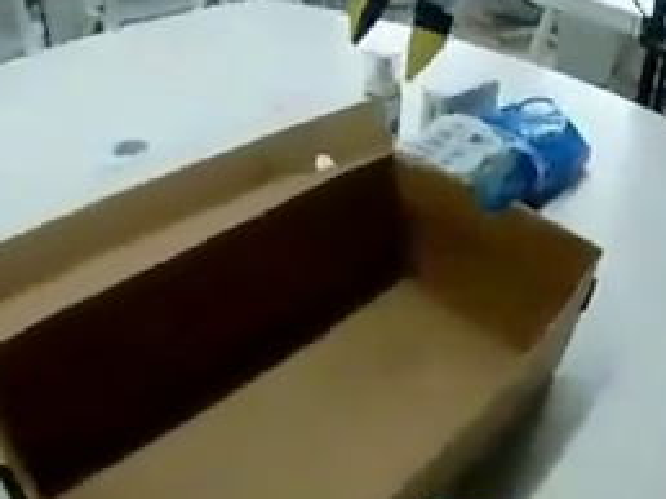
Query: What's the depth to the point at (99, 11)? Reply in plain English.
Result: Roughly 2.105 metres.
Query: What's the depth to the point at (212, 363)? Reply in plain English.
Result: Roughly 0.299 metres.
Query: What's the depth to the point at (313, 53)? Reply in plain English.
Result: Roughly 0.845 metres.
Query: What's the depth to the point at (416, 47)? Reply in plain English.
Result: Roughly 0.409 metres.
